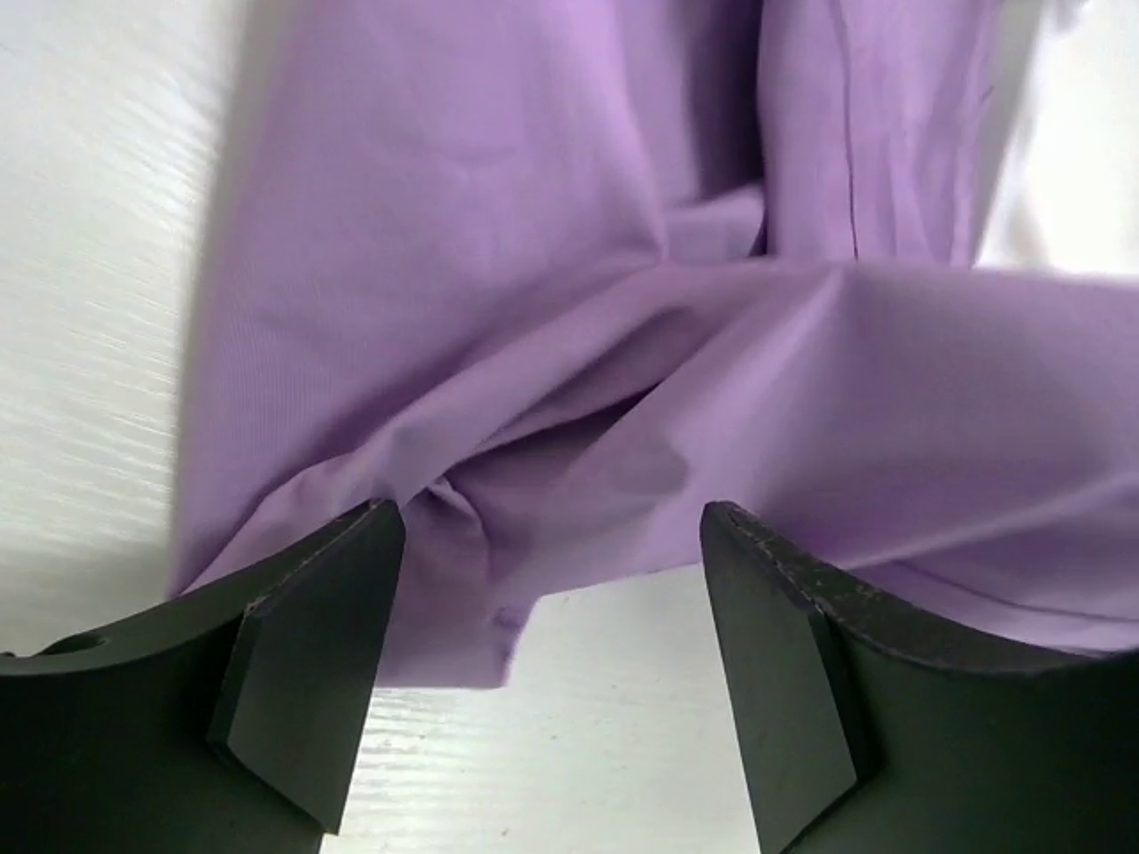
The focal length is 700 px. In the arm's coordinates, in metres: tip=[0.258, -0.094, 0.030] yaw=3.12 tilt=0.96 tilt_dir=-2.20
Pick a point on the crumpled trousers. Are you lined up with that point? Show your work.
Crumpled trousers: pixel (588, 322)
Going straight down, the gripper lands at: (508, 500)
Offset right in the image ≈ 0.018 m
Offset up in the image ≈ 0.040 m
Image right, in the arm's axes = (cos(yaw), sin(yaw)) = (cos(3.12), sin(3.12)) = (-1.000, 0.022)
Image up, in the arm's axes = (-sin(yaw), cos(yaw)) = (-0.022, -1.000)
Move = offset right * image right + offset up * image up = 0.018 * (-1.000, 0.022) + 0.040 * (-0.022, -1.000) = (-0.019, -0.040) m
Target = tip + move = (0.258, -0.094) + (-0.019, -0.040) = (0.239, -0.134) m
Distance to move = sqrt((-0.019)^2 + (-0.040)^2) = 0.044 m
Lined up (within 0.02 m)? 0.044 >= 0.02, so no
